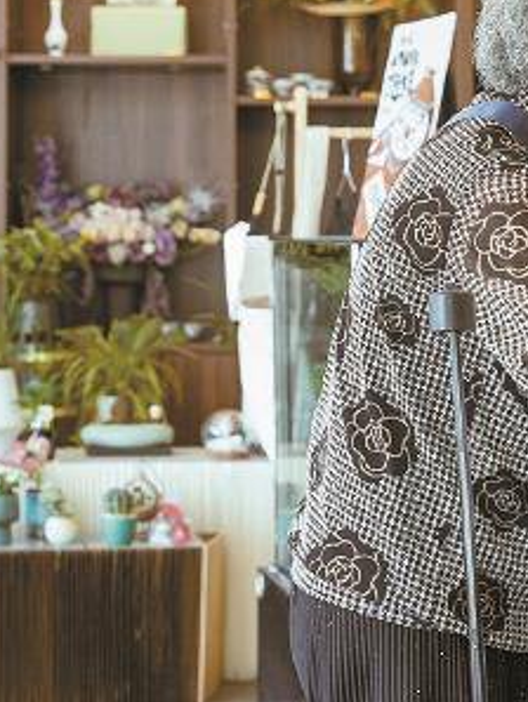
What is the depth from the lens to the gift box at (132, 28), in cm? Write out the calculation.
Edges: (90, 31), (188, 31)
Actual span across the view ≈ 31.1 cm
Apparent span = 188 - 90 = 98 px
Focal length ≈ 2220 px
Depth = focal length · actual span / apparent span = 2220 · 31.1 / 98 = 704.5 cm
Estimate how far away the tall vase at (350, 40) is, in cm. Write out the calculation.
Edges: (351, 0), (351, 92)
Actual span across the view ≈ 29.0 cm
Apparent span = 92 - 0 = 92 px
Depth = focal length · actual span / apparent span = 2220 · 29.0 / 92 = 699.8 cm
